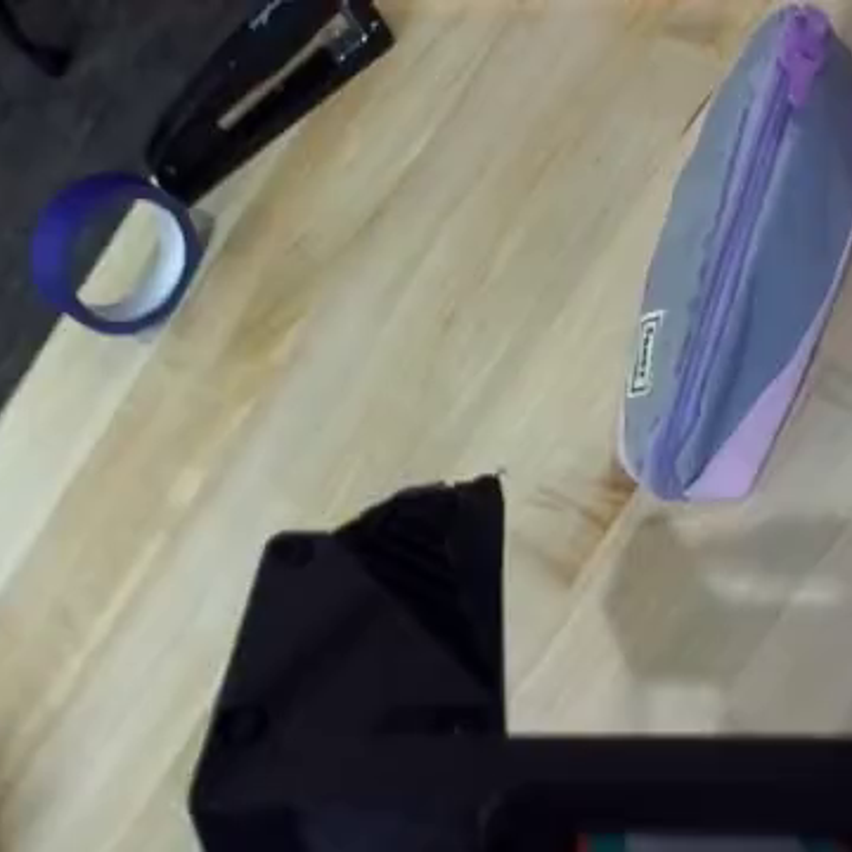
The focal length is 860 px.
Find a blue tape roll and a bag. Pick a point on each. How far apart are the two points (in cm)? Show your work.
Blue tape roll: at (114, 188), depth ≈ 49.9 cm
Bag: at (772, 190), depth ≈ 34.8 cm
Gap across the image ≈ 33.7 cm
Depth gap = 49.9 - 34.8 = 15.1 cm
Distance = √(gap across the image² + depth gap²) = √(33.7² + 15.1²) = 36.9 cm
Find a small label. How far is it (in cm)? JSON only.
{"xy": [649, 320], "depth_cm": 39.5}
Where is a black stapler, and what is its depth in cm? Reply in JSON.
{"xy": [304, 43], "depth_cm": 52.4}
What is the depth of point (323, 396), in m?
0.517
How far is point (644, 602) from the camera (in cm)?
42.7
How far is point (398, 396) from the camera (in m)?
0.498
